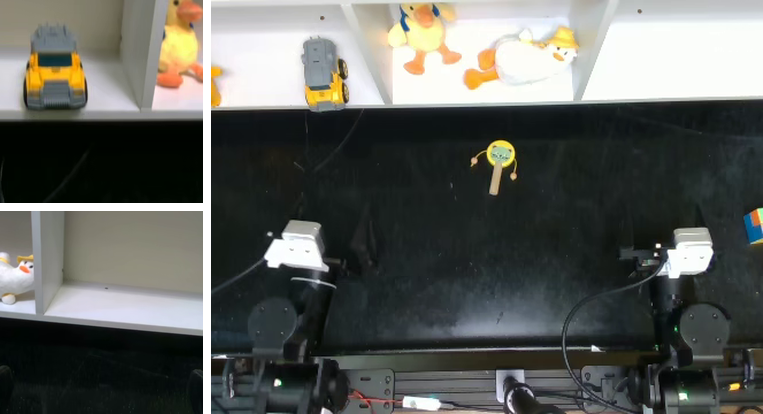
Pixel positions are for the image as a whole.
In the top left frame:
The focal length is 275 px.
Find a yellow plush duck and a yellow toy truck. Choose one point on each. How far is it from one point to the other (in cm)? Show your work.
Yellow plush duck: at (182, 40), depth ~ 35.3 cm
Yellow toy truck: at (55, 77), depth ~ 26.1 cm
Offset across the image ~ 15.5 cm
Depth offset = 35.3 - 26.1 = 9.2 cm
Distance = sqrt(offset across the image**2 + depth offset**2) = sqrt(15.5**2 + 9.2**2) = 18.0 cm
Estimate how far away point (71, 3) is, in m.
0.407
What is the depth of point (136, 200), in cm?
31.6
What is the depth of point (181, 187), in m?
0.340
